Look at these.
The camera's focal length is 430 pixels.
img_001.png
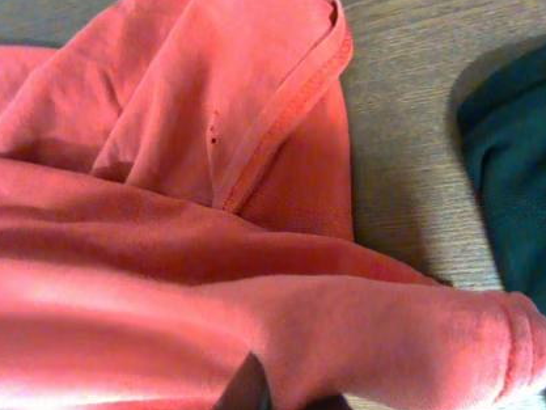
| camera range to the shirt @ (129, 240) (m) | 0.22 |
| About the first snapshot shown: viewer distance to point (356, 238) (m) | 0.21 |
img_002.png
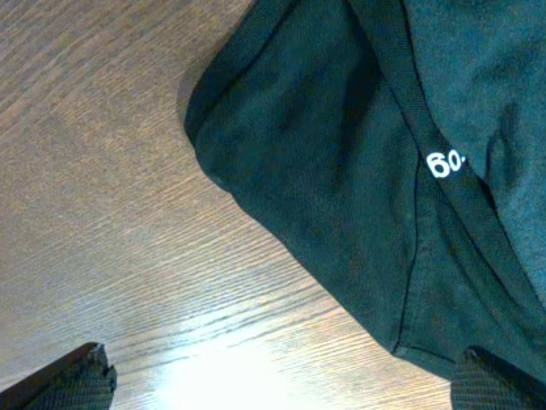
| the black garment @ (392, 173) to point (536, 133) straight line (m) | 0.06 |
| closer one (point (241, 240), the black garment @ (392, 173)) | black garment @ (392, 173) |
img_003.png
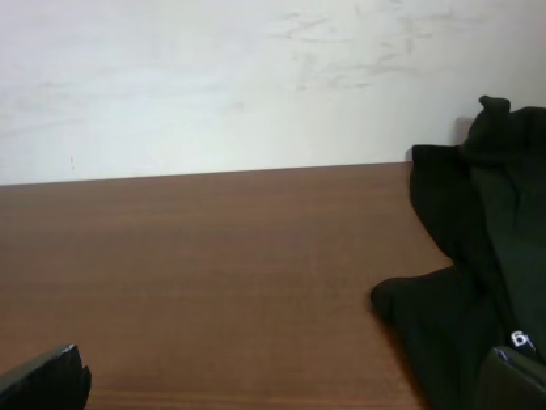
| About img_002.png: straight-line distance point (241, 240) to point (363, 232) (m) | 0.07 |
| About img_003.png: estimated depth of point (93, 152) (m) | 0.63 |
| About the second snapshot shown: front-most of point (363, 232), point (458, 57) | point (458, 57) |
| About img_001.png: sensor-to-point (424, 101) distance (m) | 0.19 |
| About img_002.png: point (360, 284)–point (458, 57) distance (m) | 0.11 |
